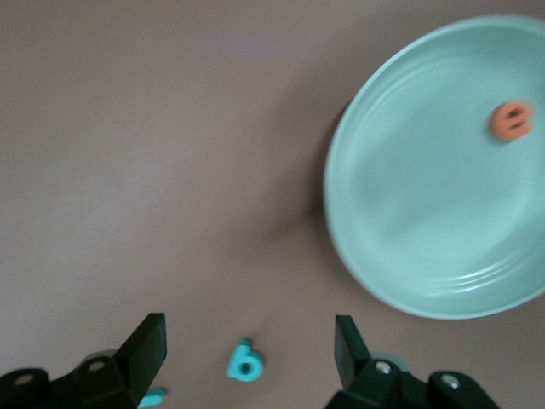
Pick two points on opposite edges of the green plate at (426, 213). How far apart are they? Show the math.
True size ≈ 19.0 cm
Edges: (434, 31), (434, 318)
Size in pixels = 318 - 31 = 287 px
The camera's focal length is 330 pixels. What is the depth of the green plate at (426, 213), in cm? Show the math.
Distance from the camera = focal length * true size / size in pixels = 330 * 19.0 / 287 = 21.8 cm
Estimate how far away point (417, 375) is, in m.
0.276
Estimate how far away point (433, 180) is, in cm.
23.6
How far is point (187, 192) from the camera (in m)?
0.239
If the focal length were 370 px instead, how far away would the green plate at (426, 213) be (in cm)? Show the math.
Distance from the camera = focal length * true size / size in pixels = 370 * 19.0 / 287 = 24.5 cm
